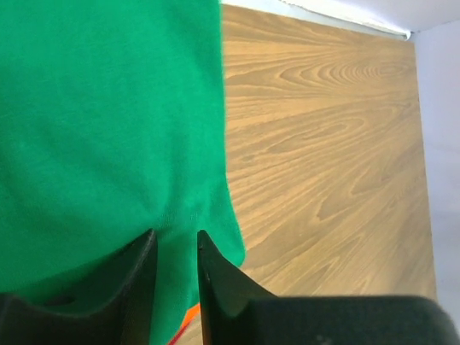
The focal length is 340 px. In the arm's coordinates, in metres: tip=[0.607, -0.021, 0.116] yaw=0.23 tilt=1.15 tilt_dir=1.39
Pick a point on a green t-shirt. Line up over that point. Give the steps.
Green t-shirt: at (60, 114)
Where the gripper would land: (162, 235)
Gap right in the picture: about -0.054 m
Gap up in the picture: about 0.043 m
Picture right, in the arm's axes = (cos(yaw), sin(yaw)) = (cos(0.23), sin(0.23)) = (0.974, 0.228)
Picture up, in the arm's axes = (-sin(yaw), cos(yaw)) = (-0.228, 0.974)
Move = gap right * picture right + gap up * picture up = -0.054 * (0.974, 0.228) + 0.043 * (-0.228, 0.974) = (-0.062, 0.030) m
Target = tip + move = (0.607, -0.021) + (-0.062, 0.030) = (0.545, 0.009) m
Distance to move = sqrt((-0.062)^2 + 0.030^2) = 0.069 m
Already lined up (within 0.02 m)? 0.069 >= 0.02, so no
